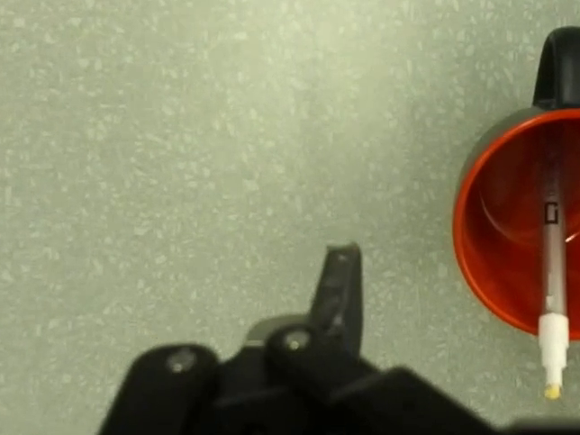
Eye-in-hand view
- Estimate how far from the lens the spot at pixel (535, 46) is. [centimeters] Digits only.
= 29.5
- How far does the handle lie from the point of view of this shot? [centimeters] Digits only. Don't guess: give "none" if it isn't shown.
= 23.0
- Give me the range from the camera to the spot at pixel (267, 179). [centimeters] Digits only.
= 34.1
